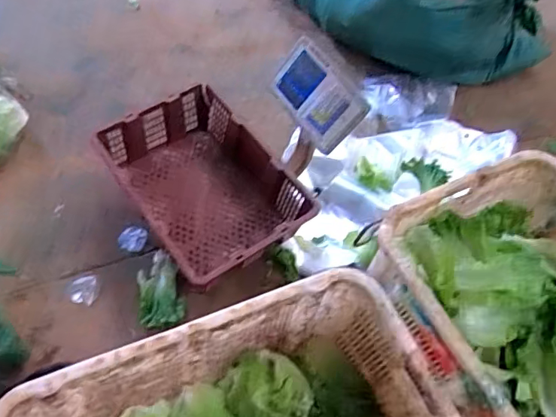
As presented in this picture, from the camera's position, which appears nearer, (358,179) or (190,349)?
(190,349)

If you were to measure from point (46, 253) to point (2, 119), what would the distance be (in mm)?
409

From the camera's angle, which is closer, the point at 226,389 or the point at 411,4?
the point at 226,389

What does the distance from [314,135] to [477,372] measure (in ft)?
1.984

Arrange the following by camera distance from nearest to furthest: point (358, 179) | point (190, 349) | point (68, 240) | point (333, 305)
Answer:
point (190, 349)
point (333, 305)
point (68, 240)
point (358, 179)

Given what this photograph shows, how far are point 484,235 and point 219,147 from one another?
695 millimetres

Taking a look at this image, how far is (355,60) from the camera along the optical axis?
6.050 ft

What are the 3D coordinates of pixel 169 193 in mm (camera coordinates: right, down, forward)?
(-286, -39, 1315)

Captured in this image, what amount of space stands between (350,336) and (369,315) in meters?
0.108

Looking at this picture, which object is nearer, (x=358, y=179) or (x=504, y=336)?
(x=504, y=336)

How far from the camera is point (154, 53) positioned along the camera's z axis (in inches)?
72.88

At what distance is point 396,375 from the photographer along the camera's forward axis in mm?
951

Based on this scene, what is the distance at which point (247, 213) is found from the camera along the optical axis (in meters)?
1.294

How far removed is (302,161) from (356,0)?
2.208 feet

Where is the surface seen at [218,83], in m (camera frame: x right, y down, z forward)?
(-0.217, -0.453, 1.827)

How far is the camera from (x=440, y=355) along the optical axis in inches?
38.93

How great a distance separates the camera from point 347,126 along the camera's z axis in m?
1.164

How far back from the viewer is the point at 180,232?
4.150 ft

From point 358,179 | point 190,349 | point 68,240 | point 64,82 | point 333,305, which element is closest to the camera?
point 190,349

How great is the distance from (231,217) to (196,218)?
0.090 meters

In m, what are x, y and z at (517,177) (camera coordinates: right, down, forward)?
(0.558, -0.073, 1.227)

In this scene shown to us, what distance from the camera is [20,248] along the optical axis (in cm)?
129.0

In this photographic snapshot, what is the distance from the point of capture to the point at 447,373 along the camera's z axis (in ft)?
3.264
